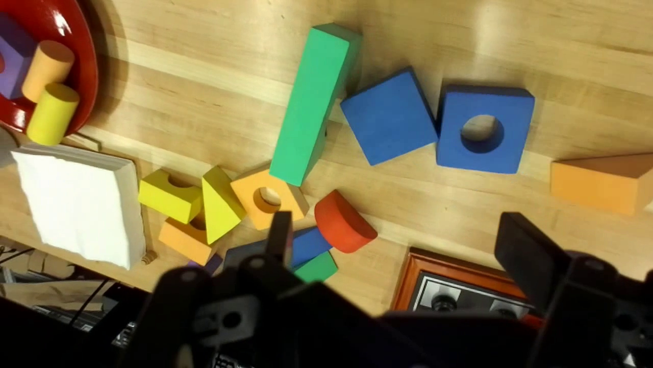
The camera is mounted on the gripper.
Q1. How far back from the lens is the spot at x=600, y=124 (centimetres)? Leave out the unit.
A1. 36.0

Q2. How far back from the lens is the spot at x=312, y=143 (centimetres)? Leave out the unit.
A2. 35.6

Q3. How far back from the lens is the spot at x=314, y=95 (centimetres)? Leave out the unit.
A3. 33.4

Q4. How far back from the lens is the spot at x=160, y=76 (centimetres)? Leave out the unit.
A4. 45.3

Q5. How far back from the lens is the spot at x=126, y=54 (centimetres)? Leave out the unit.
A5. 45.2

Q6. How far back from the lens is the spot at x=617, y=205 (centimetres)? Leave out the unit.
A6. 34.8

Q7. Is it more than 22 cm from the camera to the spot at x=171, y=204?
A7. yes

